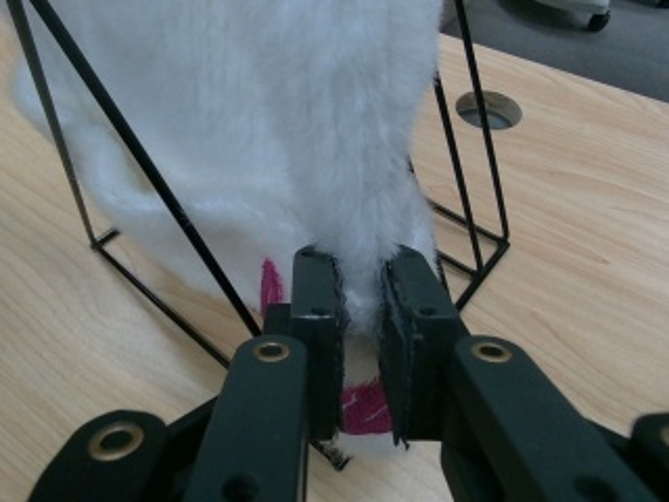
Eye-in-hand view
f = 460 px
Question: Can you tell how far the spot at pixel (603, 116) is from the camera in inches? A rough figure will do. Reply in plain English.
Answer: The spot at pixel (603, 116) sits about 14 inches away.

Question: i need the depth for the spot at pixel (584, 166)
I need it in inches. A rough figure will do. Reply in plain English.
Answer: Depth: 12 inches.

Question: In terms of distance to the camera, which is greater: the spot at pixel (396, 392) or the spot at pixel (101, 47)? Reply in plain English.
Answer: The spot at pixel (101, 47).

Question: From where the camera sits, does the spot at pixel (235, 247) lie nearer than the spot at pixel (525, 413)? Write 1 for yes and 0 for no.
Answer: 0

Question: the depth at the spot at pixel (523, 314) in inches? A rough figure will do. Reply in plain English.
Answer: Close to 10 inches.

